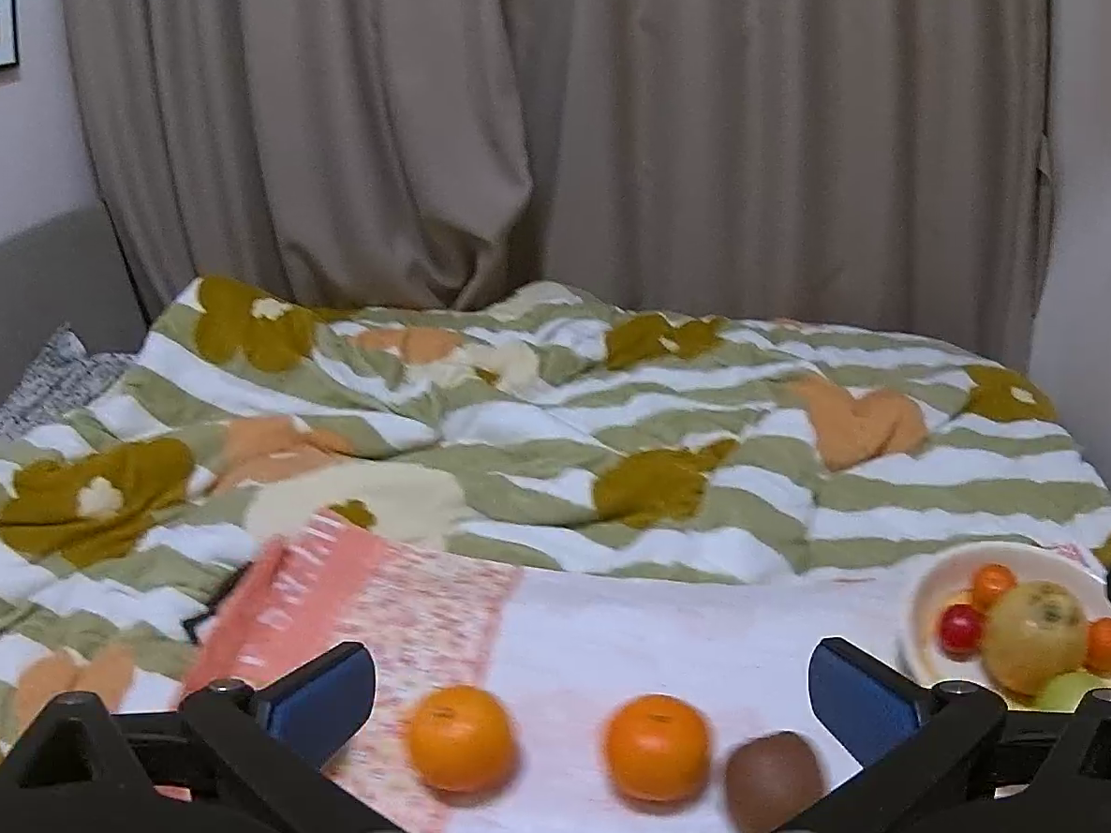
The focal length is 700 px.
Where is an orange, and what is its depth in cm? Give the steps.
Pixel: (656, 743)
Endpoints: (603, 748), (709, 748)
Span in the image = 709 - 603 = 106 px
Physical span ≈ 5.3 cm
Depth = focal length × physical span / span in the image = 700 × 5.3 / 106 = 35.0 cm
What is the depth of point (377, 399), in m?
1.039
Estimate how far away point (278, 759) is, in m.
0.078
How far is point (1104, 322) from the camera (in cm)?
100.5
